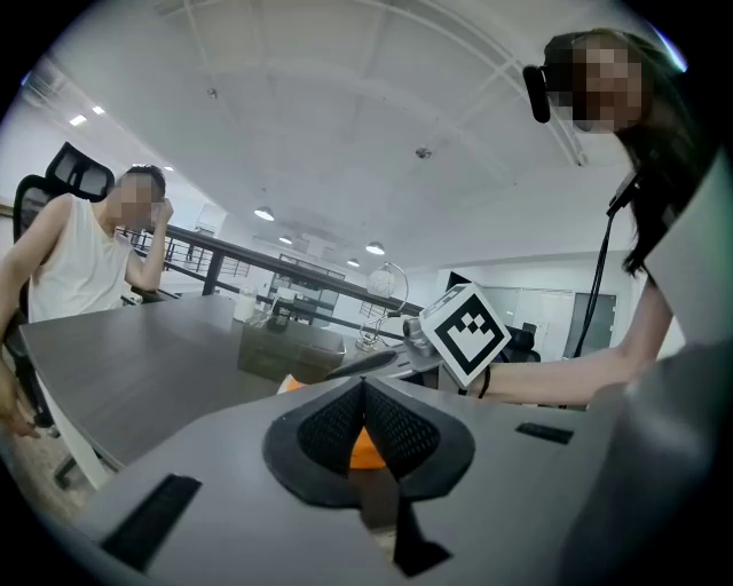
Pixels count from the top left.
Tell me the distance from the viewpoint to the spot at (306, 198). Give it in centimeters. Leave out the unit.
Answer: 422
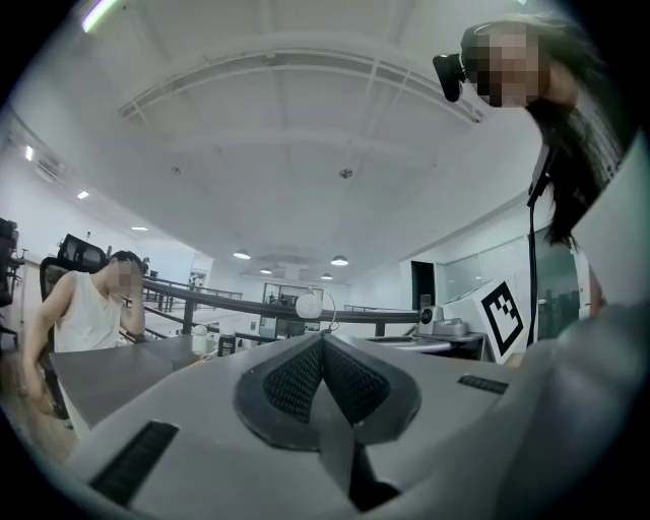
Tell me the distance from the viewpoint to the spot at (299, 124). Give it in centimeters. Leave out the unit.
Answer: 194
